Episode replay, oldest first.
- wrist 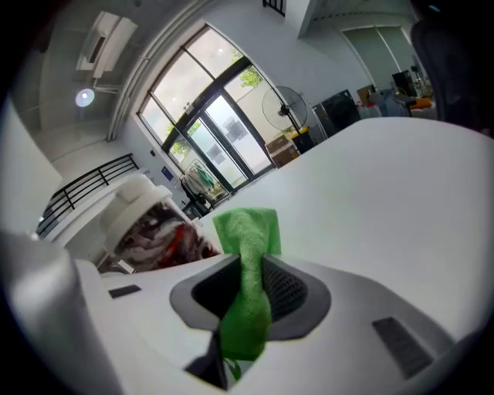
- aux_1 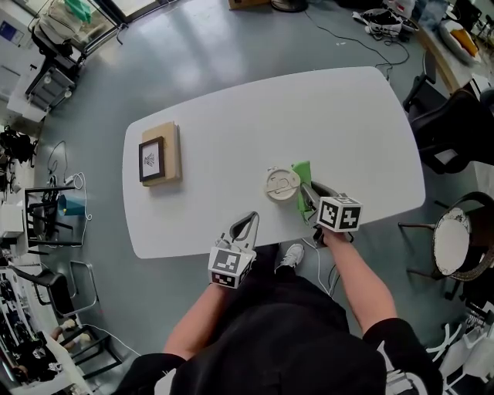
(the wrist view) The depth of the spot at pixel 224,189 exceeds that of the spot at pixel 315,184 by 3.39m.
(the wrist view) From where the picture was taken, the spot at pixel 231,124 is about 2.65m away.
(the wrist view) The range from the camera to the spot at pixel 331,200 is 0.20m.
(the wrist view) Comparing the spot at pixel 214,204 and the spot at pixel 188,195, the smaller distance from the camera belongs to the spot at pixel 188,195.
